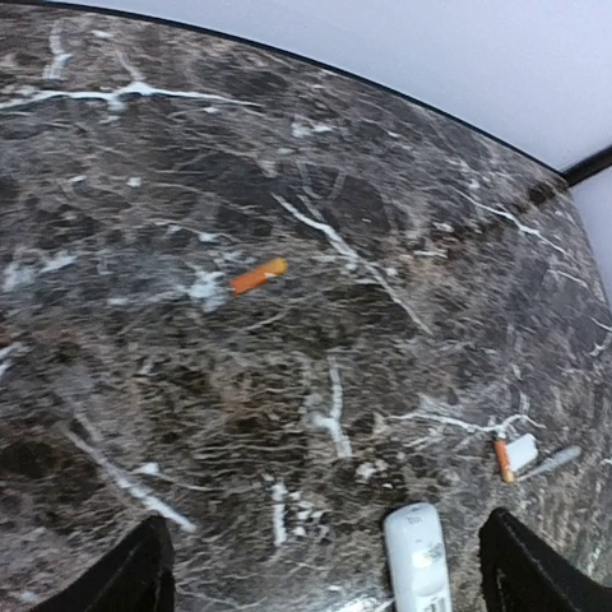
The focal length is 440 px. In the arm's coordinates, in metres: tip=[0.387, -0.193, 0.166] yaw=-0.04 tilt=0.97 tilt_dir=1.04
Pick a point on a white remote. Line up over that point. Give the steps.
White remote: pixel (415, 547)
Spot straight below the gripper: (165, 500)
Offset right in the image ~ 0.160 m
Offset up in the image ~ -0.036 m
Image right, in the arm's axes = (cos(yaw), sin(yaw)) = (cos(-0.04), sin(-0.04)) = (0.999, -0.040)
Image up, in the arm's axes = (-sin(yaw), cos(yaw)) = (0.040, 0.999)
Move = offset right * image right + offset up * image up = 0.160 * (0.999, -0.040) + (-0.036) * (0.040, 0.999) = (0.158, -0.042) m
New position = tip + move = (0.387, -0.193) + (0.158, -0.042) = (0.545, -0.235) m
Distance to move = sqrt(0.158**2 + (-0.042)**2) = 0.163 m
Already lined up (within 0.02 m)? 0.163 >= 0.02, so no
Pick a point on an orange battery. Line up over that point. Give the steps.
Orange battery: pixel (273, 268)
Spot straight below the gripper: (165, 500)
Offset right in the image ~ 0.057 m
Offset up in the image ~ 0.149 m
Image right, in the arm's axes = (cos(yaw), sin(yaw)) = (cos(-0.04), sin(-0.04)) = (0.999, -0.040)
Image up, in the arm's axes = (-sin(yaw), cos(yaw)) = (0.040, 0.999)
Move = offset right * image right + offset up * image up = 0.057 * (0.999, -0.040) + 0.149 * (0.040, 0.999) = (0.063, 0.147) m
New position = tip + move = (0.387, -0.193) + (0.063, 0.147) = (0.450, -0.046) m
Distance to move = sqrt(0.063**2 + 0.147**2) = 0.160 m
Already lined up (within 0.02 m)? 0.160 >= 0.02, so no
